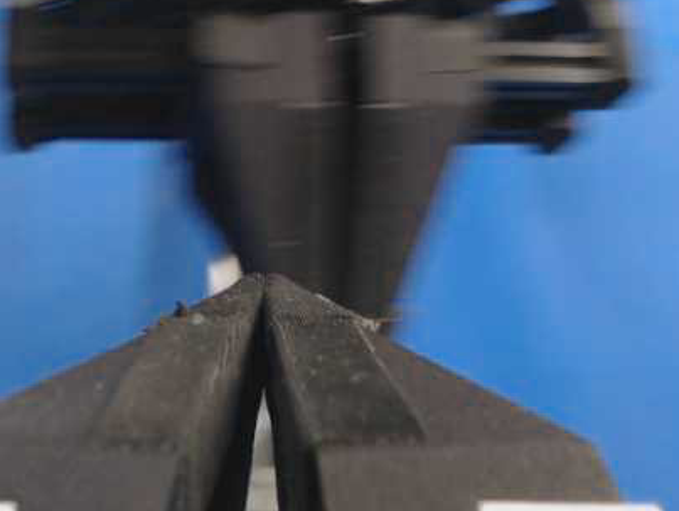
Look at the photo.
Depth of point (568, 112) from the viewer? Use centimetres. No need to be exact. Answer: 27 centimetres
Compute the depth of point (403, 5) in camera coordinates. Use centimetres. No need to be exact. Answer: 24 centimetres
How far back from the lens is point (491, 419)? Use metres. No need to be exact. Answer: 0.09 metres
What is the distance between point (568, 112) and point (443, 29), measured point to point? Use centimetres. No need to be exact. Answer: 6 centimetres
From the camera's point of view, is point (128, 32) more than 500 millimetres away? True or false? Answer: False
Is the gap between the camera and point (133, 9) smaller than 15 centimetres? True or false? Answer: False
